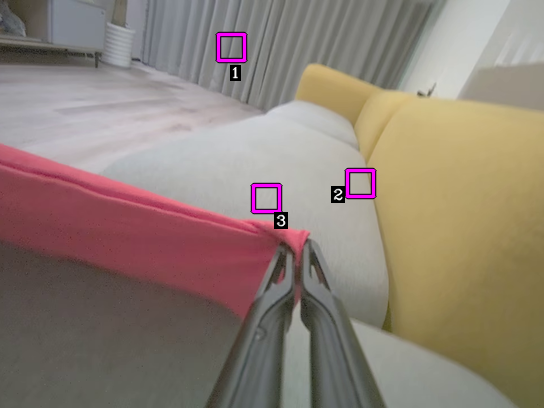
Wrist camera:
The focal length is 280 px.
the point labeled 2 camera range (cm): 85
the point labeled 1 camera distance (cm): 331
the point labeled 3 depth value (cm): 52
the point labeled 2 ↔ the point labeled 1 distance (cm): 307
